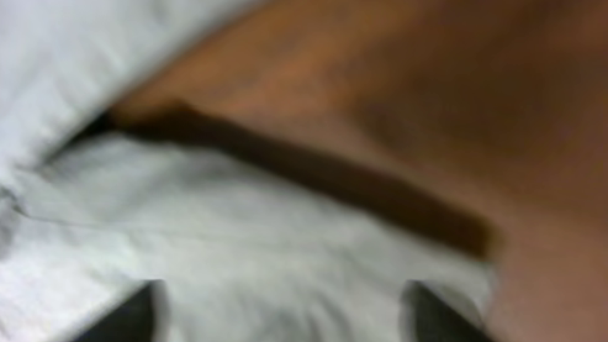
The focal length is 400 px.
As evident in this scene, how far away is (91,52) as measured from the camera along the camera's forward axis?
22.5 centimetres

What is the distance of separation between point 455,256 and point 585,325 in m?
0.049

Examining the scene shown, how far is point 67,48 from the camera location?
0.231 metres

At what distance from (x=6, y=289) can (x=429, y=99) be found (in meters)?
0.280

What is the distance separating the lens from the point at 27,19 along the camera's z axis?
0.242 m

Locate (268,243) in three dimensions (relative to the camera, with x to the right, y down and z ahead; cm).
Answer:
(-1.7, 3.4, 18.6)

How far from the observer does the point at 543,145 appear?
0.154 m

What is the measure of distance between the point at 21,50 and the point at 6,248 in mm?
128

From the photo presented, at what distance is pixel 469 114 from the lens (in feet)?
0.530

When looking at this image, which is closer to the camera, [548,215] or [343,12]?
[548,215]

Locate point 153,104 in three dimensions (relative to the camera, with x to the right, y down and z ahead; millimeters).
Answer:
(-81, -36, 211)

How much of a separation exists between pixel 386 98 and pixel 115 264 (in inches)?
6.71

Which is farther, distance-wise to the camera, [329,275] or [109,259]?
[109,259]

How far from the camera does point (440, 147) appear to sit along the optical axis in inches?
6.51

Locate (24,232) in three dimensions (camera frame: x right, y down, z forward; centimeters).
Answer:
(-17.6, 3.9, 24.2)

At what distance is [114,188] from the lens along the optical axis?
21.6 centimetres

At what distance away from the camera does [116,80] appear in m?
0.219

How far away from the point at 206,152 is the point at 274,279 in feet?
0.231

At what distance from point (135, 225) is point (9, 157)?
0.109m

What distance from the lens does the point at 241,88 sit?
19.4cm

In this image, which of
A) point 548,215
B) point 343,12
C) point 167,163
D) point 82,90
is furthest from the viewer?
point 82,90

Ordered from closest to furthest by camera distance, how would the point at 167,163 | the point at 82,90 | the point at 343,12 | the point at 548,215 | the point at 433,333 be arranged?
the point at 433,333 → the point at 548,215 → the point at 343,12 → the point at 167,163 → the point at 82,90

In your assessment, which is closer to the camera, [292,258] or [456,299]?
[456,299]
